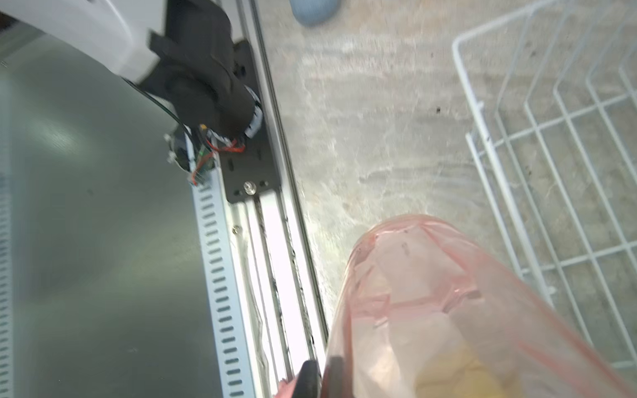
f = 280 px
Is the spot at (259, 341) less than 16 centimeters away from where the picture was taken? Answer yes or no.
No

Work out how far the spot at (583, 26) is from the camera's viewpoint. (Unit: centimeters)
28 centimeters

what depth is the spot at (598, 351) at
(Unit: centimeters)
22 centimeters

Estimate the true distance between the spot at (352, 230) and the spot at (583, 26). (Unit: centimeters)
29 centimeters

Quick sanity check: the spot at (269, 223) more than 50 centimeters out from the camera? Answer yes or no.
No

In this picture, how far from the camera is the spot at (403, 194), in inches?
12 inches

